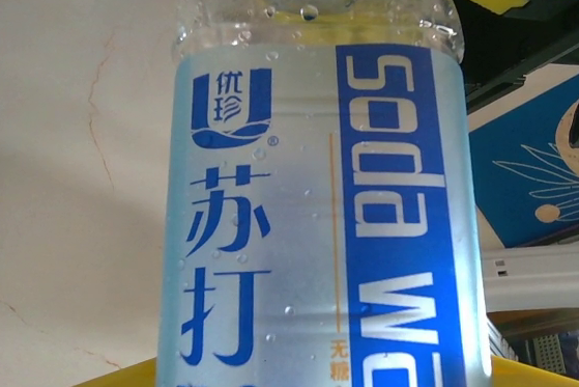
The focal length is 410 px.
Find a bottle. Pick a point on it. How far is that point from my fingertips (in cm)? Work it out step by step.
Where the fingertips would meet: at (327, 370), depth ≈ 9.4 cm
Bottle: at (323, 338), depth ≈ 5.8 cm
Ahead = object depth − fingertip depth = 5.8 − 9.4 = -3.6 cm
Right of the fingertips ≈ -0.1 cm
Down from the fingertips ≈ -1.8 cm
Distance = √(ahead² + right² + down²) = √((-3.6)² + (-0.1)² + (-1.8)²) = 4.0 cm
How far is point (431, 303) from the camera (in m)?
0.060
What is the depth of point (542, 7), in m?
0.098
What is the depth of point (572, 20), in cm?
10.5
